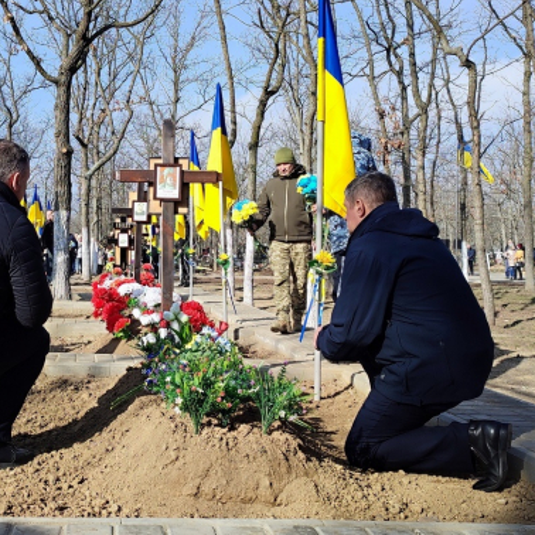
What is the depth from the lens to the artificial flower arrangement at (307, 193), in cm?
798.4
